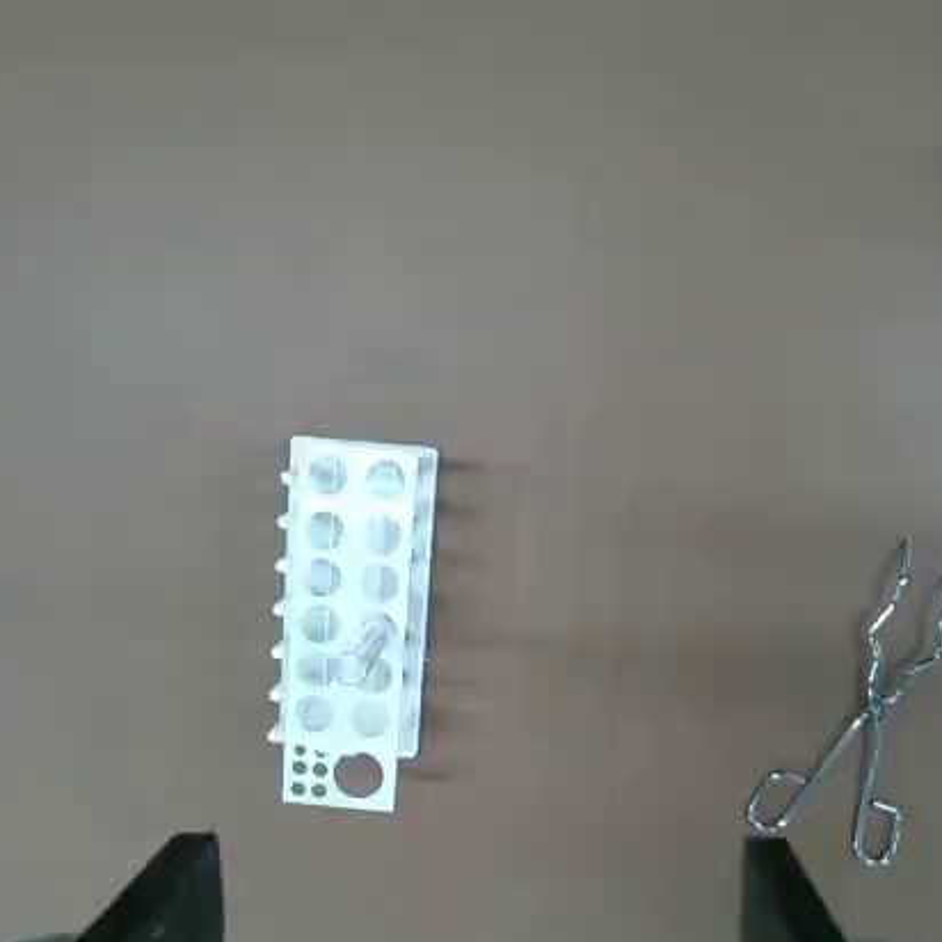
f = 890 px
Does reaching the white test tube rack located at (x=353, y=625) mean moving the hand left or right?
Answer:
left
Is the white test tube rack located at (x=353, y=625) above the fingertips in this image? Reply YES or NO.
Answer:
YES
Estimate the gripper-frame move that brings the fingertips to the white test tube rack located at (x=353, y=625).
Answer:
left by 106 millimetres, down by 35 millimetres and forward by 369 millimetres
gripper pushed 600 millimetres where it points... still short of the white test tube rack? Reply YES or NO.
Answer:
NO
